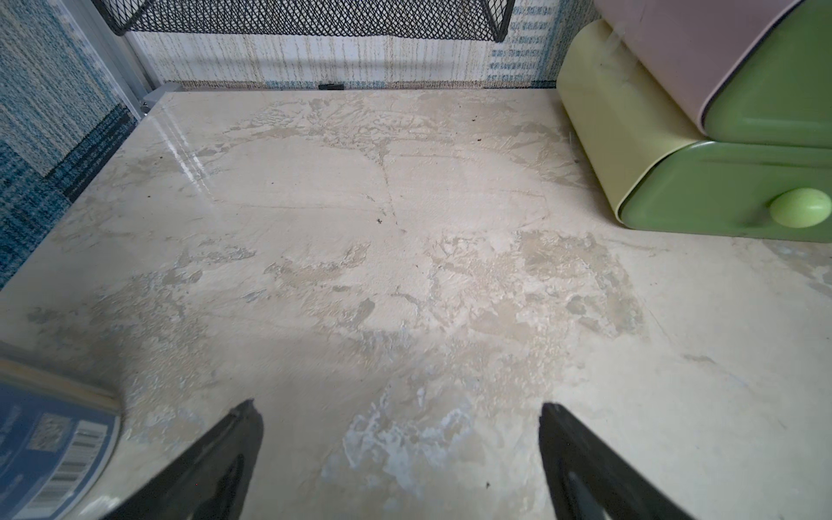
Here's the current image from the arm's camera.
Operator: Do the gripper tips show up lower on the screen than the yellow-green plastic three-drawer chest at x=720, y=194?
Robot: Yes
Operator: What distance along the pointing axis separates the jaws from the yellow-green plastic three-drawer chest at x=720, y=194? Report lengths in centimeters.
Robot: Roughly 12.3 cm
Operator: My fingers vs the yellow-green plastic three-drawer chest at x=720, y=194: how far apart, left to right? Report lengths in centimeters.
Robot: Right: 20.9 cm
